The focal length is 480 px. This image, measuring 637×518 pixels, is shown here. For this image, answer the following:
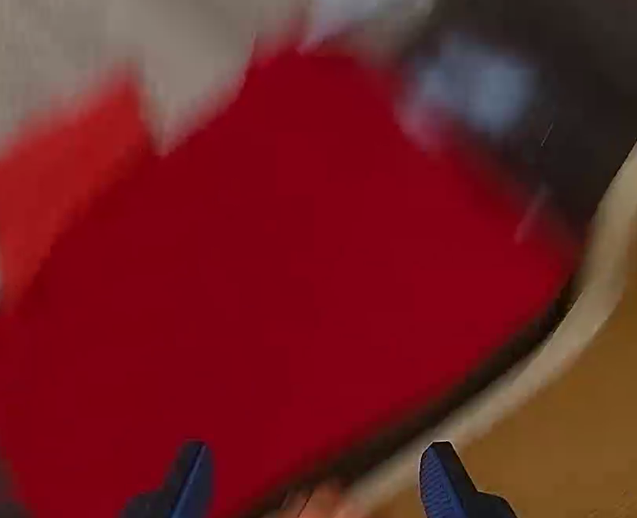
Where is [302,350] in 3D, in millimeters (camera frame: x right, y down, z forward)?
(-21, 119, 614)

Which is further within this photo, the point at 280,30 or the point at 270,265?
the point at 280,30

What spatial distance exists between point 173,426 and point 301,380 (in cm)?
20.0

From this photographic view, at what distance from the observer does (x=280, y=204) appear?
69.0cm

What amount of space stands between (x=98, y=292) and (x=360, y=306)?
1.450 ft

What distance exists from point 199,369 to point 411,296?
307 millimetres

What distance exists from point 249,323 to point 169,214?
0.242 meters

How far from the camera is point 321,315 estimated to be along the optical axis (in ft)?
2.034

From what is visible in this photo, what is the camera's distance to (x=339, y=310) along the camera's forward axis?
0.616 metres

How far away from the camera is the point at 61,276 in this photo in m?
0.791

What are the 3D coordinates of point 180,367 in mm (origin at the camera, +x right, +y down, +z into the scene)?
(-198, 153, 655)

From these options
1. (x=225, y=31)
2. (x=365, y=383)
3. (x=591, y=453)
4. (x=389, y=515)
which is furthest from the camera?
(x=225, y=31)

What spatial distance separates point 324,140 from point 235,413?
0.422 metres

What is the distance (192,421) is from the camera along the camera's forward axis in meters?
0.623

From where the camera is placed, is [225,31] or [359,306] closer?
[359,306]

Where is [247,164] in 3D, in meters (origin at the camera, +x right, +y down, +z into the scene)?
(-0.109, -0.149, 0.740)

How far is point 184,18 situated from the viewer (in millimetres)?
871

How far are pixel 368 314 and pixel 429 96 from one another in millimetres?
373

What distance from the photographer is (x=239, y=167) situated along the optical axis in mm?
742

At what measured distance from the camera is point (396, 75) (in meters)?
0.766

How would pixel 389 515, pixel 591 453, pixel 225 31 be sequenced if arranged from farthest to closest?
pixel 225 31 > pixel 389 515 > pixel 591 453

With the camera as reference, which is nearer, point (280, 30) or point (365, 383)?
point (365, 383)

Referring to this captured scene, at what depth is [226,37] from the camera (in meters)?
0.899
